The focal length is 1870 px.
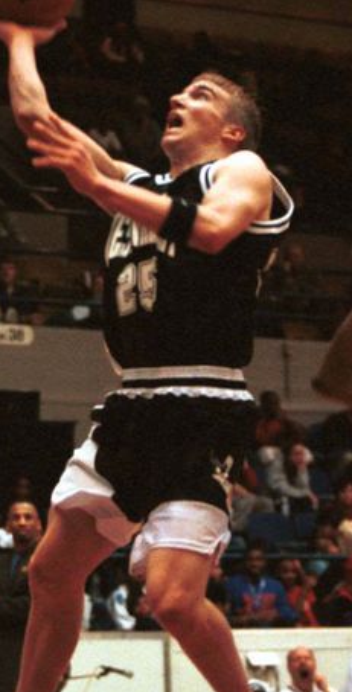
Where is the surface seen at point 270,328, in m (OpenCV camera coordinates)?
(1.09, -0.20, 21.60)

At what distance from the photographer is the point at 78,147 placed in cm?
508

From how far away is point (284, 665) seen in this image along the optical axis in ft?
44.7

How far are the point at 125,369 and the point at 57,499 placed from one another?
1.45ft

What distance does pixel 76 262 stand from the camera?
22.0 metres

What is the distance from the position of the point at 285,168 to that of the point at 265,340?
12.0 feet

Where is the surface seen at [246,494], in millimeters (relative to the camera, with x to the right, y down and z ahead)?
(672, 1425, 17941)

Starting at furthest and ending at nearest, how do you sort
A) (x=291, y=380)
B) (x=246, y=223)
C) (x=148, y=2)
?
(x=148, y=2)
(x=291, y=380)
(x=246, y=223)

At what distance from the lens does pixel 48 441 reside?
716 inches

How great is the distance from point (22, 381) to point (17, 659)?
8488 millimetres

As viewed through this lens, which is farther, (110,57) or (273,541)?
(110,57)

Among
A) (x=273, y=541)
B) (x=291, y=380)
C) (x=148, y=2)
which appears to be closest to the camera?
(x=273, y=541)

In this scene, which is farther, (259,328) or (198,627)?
(259,328)

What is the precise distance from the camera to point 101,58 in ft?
76.8

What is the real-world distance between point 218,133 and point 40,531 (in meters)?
7.91

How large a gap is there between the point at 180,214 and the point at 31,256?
16.5 meters

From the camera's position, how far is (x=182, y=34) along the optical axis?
2549 centimetres

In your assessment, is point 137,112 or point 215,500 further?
point 137,112

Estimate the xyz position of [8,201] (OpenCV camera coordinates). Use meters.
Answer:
(-1.96, -1.68, 21.94)

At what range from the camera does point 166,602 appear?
209 inches

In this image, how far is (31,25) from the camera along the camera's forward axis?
5415 millimetres

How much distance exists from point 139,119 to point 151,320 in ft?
56.2

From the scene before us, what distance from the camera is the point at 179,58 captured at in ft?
80.7
